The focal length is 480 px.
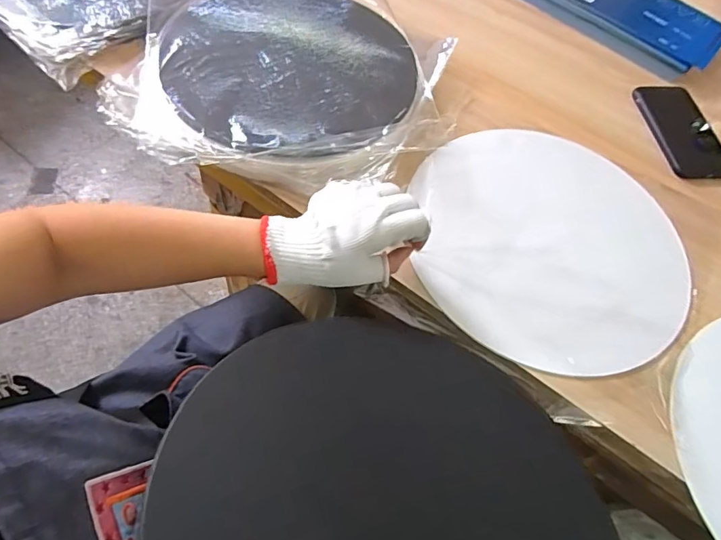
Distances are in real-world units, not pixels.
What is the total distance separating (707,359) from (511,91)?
1.263 feet

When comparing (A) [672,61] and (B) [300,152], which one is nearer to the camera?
(B) [300,152]

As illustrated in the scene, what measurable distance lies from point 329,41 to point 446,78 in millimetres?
157

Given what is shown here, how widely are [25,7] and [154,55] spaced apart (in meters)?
0.185

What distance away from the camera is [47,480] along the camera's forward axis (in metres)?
0.232

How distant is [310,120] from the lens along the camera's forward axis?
52.3 cm

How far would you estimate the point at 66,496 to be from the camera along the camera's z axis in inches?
9.37

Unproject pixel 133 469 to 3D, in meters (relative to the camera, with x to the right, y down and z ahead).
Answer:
(-0.142, 0.124, 0.288)

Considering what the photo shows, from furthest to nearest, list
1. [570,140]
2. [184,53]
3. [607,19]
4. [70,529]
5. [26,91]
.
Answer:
[26,91], [607,19], [570,140], [184,53], [70,529]

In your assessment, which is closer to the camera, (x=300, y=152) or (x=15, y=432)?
(x=15, y=432)

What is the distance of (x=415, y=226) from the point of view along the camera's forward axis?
0.404 m

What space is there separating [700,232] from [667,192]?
5.7 cm

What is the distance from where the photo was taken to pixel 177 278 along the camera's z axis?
410mm

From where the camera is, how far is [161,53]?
532 mm

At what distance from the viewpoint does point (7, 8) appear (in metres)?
0.539

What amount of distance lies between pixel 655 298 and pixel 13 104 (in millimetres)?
1865

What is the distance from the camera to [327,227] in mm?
402

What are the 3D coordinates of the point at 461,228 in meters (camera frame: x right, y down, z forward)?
(0.102, -0.044, 0.507)

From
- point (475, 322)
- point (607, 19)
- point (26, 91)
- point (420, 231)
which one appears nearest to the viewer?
point (420, 231)

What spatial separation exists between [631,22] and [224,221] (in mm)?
649

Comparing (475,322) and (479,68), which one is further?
(479,68)

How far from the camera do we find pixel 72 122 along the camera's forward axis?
4.883 ft

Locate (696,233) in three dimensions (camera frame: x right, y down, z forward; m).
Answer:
(0.373, -0.042, 0.573)
